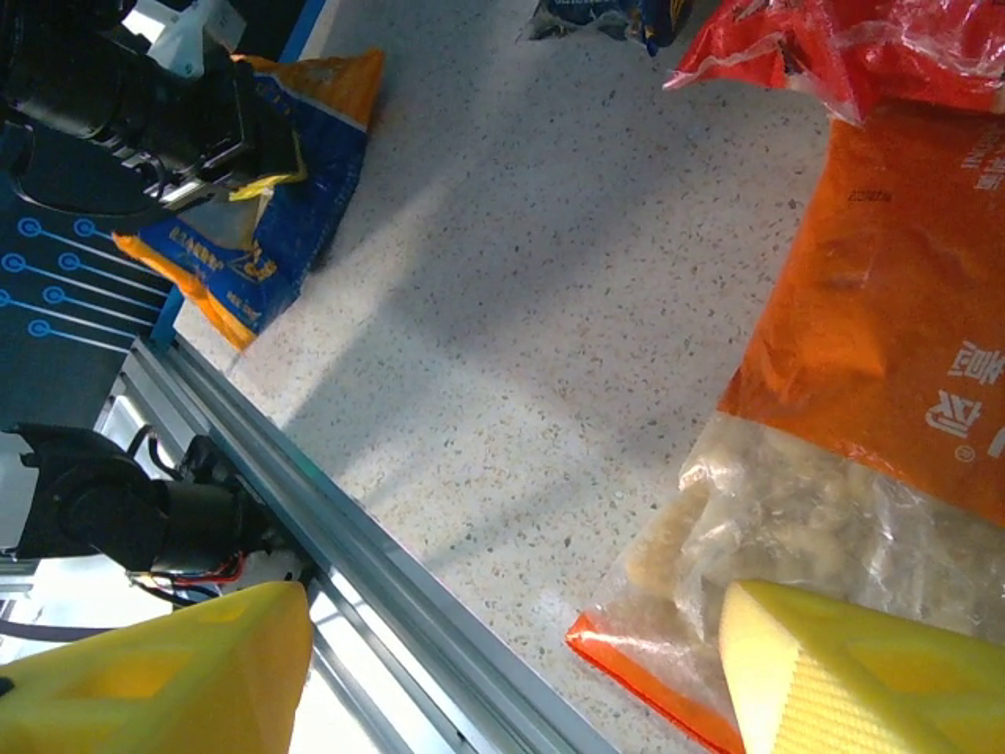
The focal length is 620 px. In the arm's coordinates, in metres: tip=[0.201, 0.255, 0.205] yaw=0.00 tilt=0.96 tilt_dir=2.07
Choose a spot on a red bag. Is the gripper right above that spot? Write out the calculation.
Red bag: pixel (856, 54)
Going straight down, the gripper lands at: (791, 603)
Error right in the picture: about 0.063 m
Error up in the picture: about 0.158 m
Picture right, in the arm's axes = (cos(yaw), sin(yaw)) = (cos(0.00), sin(0.00)) = (1.000, 0.000)
Picture up, in the arm's axes = (-sin(yaw), cos(yaw)) = (0.000, 1.000)
Move = error right * picture right + error up * picture up = 0.063 * (1.000, 0.000) + 0.158 * (0.000, 1.000) = (0.063, 0.158) m
Goal = tip + move = (0.201, 0.255) + (0.063, 0.158) = (0.264, 0.413) m
Distance to move = sqrt(0.063^2 + 0.158^2) = 0.170 m
Lined up (within 0.02 m)? 0.170 >= 0.02, so no
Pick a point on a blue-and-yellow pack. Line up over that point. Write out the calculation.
Blue-and-yellow pack: pixel (239, 258)
Going straight down, the gripper lands at: (791, 603)
Error right in the picture: about -0.331 m
Error up in the picture: about 0.243 m
Picture right, in the arm's axes = (cos(yaw), sin(yaw)) = (cos(0.00), sin(0.00)) = (1.000, 0.000)
Picture up, in the arm's axes = (-sin(yaw), cos(yaw)) = (0.000, 1.000)
Move = error right * picture right + error up * picture up = -0.331 * (1.000, 0.000) + 0.243 * (0.000, 1.000) = (-0.331, 0.243) m
Goal = tip + move = (0.201, 0.255) + (-0.331, 0.243) = (-0.130, 0.498) m
Distance to move = sqrt((-0.331)^2 + 0.243^2) = 0.411 m
Lined up before the move (within 0.02 m)? 0.411 >= 0.02, so no
